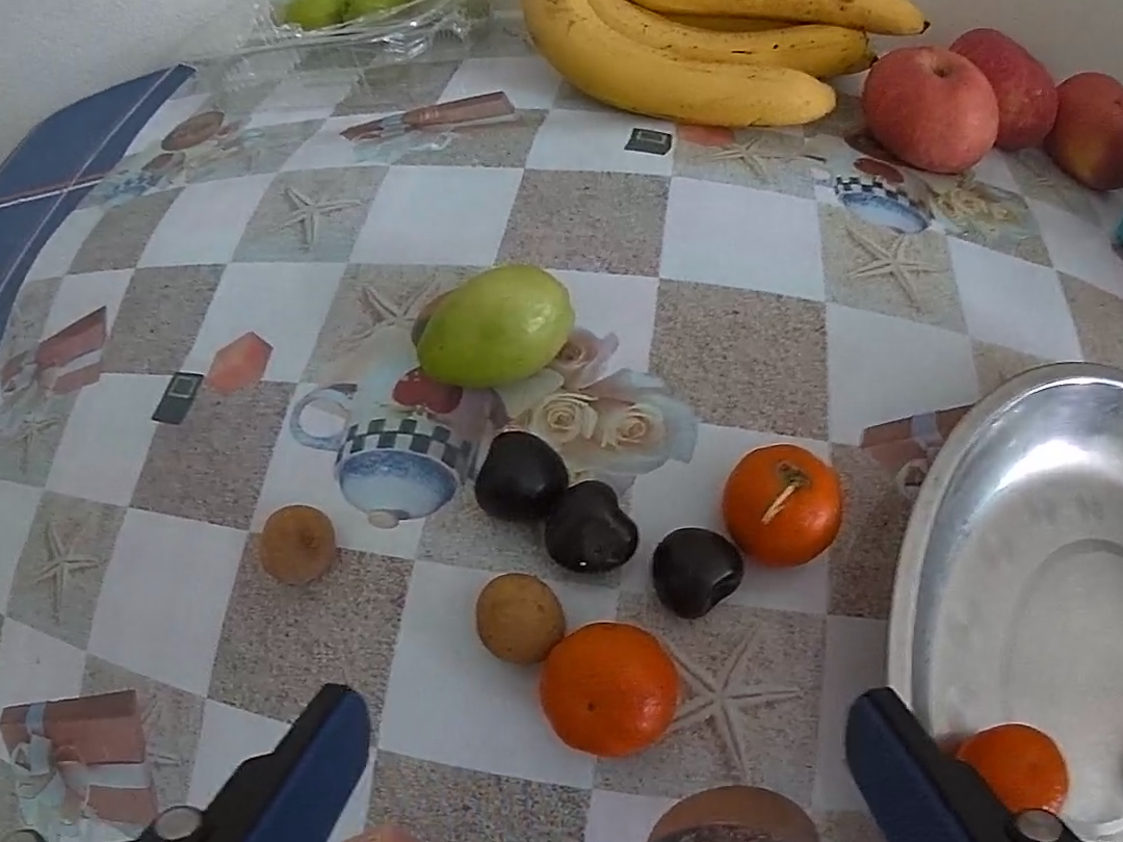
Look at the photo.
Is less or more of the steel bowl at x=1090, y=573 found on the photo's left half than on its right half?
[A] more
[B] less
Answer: B
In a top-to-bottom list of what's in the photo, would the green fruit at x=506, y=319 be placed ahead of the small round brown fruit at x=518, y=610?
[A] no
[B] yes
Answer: B
